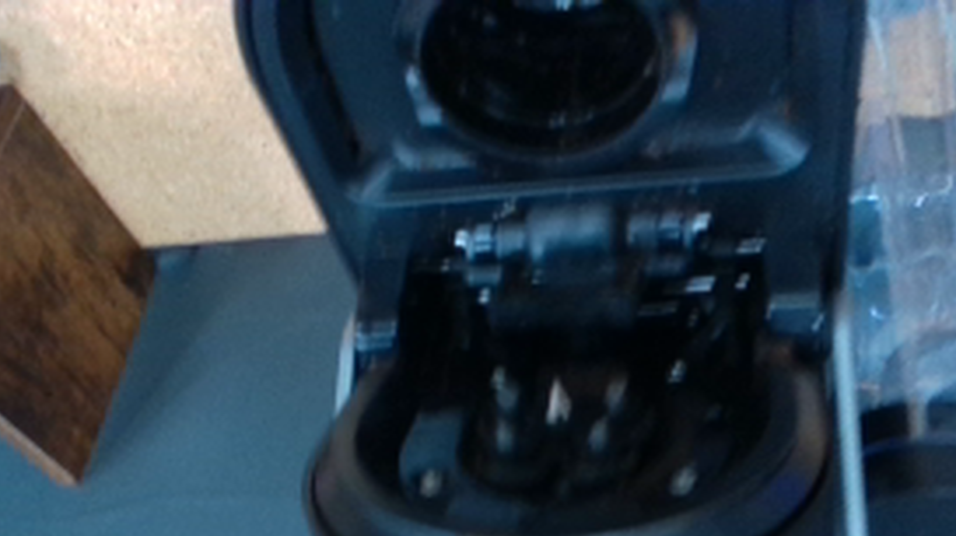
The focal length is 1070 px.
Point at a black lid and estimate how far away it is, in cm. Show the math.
Pixel: (435, 117)
Edges: (299, 159), (849, 159)
Apparent size = 849 − 299 = 550 px
True size ≈ 11.6 cm
Depth = focal length × true size ÷ apparent size = 1070 × 11.6 ÷ 550 = 22.6 cm
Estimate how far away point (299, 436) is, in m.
0.588
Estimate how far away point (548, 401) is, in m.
0.222
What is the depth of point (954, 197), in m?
0.346
